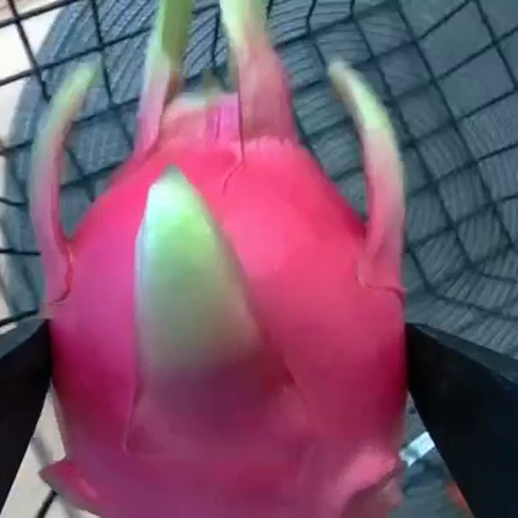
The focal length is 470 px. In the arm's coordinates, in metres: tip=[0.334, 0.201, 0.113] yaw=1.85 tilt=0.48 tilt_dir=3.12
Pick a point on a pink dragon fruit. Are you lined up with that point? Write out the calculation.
Pink dragon fruit: pixel (220, 274)
Going straight down, the gripper lands at: (237, 344)
Offset right in the image ≈ -0.011 m
Offset up in the image ≈ 0.013 m
Image right, in the arm's axes = (cos(yaw), sin(yaw)) = (cos(1.85), sin(1.85)) = (-0.276, 0.961)
Image up, in the arm's axes = (-sin(yaw), cos(yaw)) = (-0.961, -0.276)
Move = offset right · image right + offset up · image up = -0.011 · (-0.276, 0.961) + 0.013 · (-0.961, -0.276) = (-0.009, -0.014) m
Target = tip + move = (0.334, 0.201) + (-0.009, -0.014) = (0.325, 0.187) m
Distance to move = √((-0.009)² + (-0.014)²) = 0.017 m
Lined up (within 0.02 m)? 0.017 < 0.02, so yes
